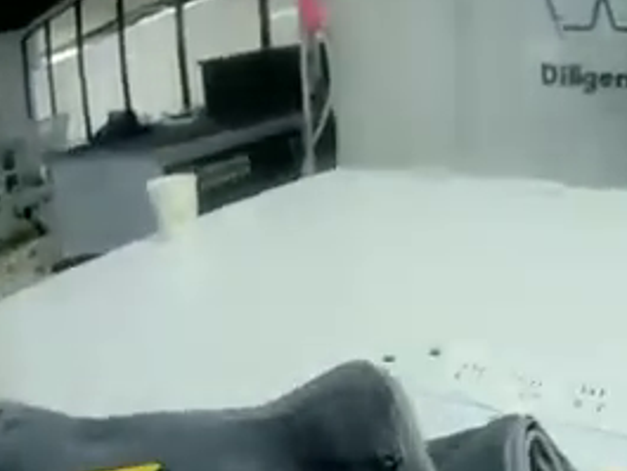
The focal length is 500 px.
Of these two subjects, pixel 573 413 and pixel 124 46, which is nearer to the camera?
pixel 573 413

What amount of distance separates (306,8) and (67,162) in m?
1.539

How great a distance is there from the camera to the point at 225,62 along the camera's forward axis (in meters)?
3.779

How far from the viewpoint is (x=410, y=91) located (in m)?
2.582

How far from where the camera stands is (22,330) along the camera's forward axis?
46.9 centimetres

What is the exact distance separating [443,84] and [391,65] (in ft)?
0.998

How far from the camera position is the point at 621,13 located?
1908 mm

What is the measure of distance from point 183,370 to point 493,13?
249.8 cm

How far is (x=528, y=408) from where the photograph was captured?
278 millimetres

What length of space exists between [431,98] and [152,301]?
2.328 m

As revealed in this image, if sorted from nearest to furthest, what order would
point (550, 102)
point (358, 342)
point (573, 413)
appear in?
point (573, 413) < point (358, 342) < point (550, 102)

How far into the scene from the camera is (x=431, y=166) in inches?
105.18

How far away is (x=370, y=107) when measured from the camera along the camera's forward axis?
270.8 centimetres

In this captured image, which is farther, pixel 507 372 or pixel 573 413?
pixel 507 372

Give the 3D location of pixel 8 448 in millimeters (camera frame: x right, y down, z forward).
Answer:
(-176, 117, 226)

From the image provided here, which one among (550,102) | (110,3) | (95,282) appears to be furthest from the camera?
(110,3)

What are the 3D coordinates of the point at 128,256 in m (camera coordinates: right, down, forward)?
(-0.256, 0.028, 0.660)

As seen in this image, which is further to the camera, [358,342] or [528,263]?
[528,263]

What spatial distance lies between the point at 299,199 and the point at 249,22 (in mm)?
3455

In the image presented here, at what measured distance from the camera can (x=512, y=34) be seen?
2266 mm

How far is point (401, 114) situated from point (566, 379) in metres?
2.487

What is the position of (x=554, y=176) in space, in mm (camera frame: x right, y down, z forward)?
(1249, -318, 2379)

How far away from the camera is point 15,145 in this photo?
3588 millimetres
